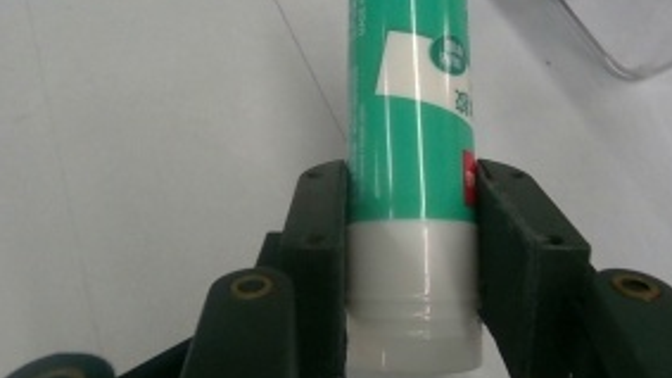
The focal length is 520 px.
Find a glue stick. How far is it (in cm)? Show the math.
Location: (411, 229)
Edge pixels: (349, 133), (471, 129)
Size in the image = sqrt((471 - 349)^2 + (133 - 129)^2) = 122 px
Real size ≈ 2.0 cm
Depth = focal length * real size / size in the image = 520 * 2.0 / 122 = 8.5 cm
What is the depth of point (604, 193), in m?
0.160
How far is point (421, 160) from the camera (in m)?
0.081
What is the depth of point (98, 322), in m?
0.154
